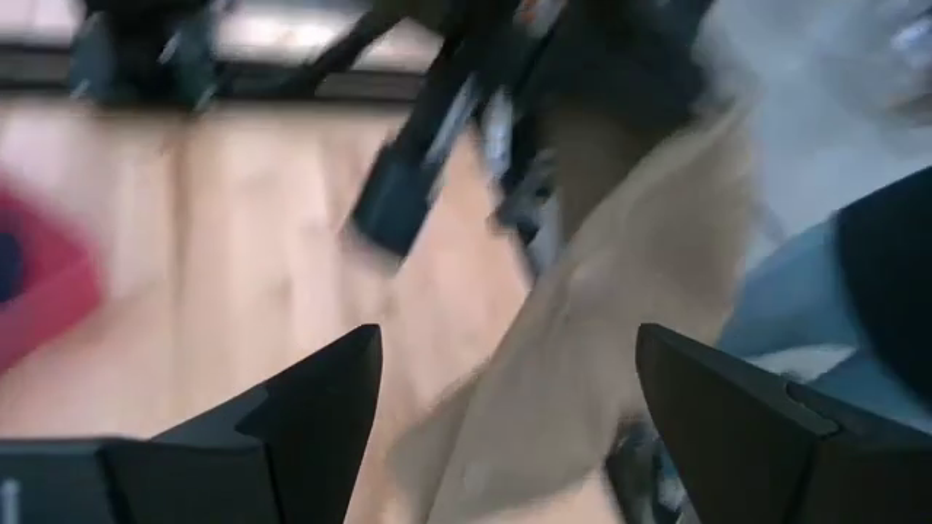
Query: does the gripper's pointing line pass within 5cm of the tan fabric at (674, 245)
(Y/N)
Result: N.
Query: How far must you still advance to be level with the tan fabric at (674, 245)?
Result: 6.1cm.
